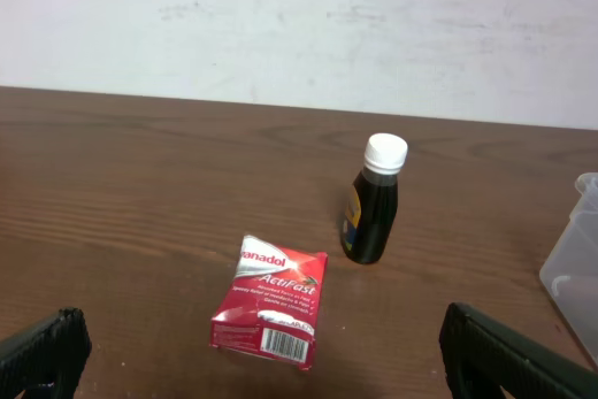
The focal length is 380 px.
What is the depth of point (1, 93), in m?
0.61
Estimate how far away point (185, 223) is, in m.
0.37
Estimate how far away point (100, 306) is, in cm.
28.8
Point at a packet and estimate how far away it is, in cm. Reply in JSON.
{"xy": [265, 320], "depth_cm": 24.2}
